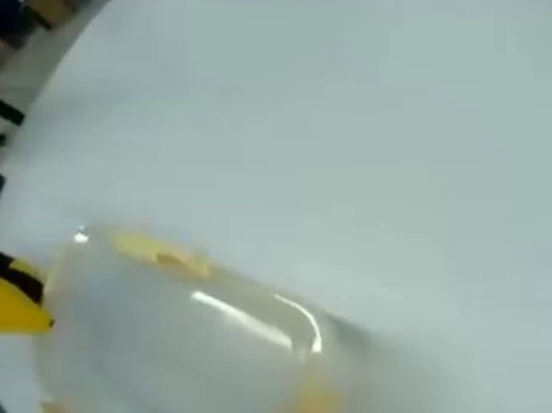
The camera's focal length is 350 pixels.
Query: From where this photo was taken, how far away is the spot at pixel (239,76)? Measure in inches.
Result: 12.1 inches, roughly.
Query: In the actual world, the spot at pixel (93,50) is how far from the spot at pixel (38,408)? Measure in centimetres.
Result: approx 57.5 centimetres
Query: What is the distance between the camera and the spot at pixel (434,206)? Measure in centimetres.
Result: Somewhere near 19.2 centimetres.
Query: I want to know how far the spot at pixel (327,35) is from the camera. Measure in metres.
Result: It's about 0.291 metres away.
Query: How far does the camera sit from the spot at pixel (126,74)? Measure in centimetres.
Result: That's 41.1 centimetres.
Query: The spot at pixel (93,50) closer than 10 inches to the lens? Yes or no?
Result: no
